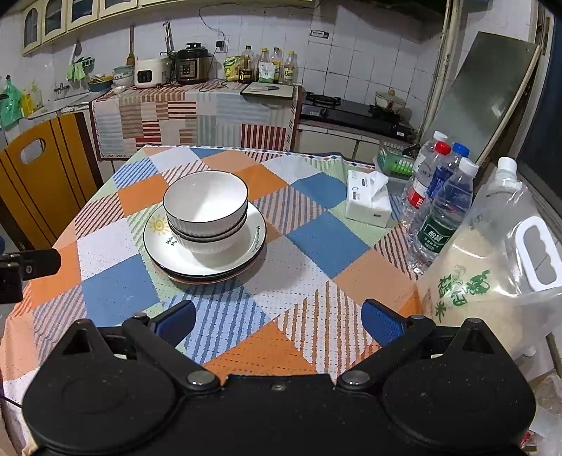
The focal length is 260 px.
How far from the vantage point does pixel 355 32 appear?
3.948ft

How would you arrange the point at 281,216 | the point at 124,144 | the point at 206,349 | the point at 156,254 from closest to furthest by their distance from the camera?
the point at 206,349 → the point at 156,254 → the point at 281,216 → the point at 124,144

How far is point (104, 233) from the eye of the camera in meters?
0.440

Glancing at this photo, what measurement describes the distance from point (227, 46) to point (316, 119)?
809mm

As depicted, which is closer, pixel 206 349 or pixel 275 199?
pixel 206 349

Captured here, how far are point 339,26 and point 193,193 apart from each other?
1619 mm

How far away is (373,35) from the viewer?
1.194 meters

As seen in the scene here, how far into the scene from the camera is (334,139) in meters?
1.360

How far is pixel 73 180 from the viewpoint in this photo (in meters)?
0.604

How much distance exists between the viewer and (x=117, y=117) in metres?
1.278

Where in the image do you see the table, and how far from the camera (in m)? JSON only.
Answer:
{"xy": [302, 277], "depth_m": 0.414}

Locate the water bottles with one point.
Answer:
(443, 210)

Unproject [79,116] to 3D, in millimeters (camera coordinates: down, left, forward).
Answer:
(-386, 600, 550)

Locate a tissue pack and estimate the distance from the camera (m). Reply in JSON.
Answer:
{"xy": [369, 203], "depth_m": 0.498}

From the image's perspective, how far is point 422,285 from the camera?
367mm

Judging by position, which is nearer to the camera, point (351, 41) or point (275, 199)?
point (275, 199)

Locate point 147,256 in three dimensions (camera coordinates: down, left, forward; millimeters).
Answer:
(21, 226, 414)

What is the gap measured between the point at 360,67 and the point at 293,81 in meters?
0.465

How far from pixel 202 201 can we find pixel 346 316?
0.275 m

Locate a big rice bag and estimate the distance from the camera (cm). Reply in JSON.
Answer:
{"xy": [492, 274], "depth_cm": 23.8}

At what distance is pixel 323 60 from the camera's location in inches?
54.19
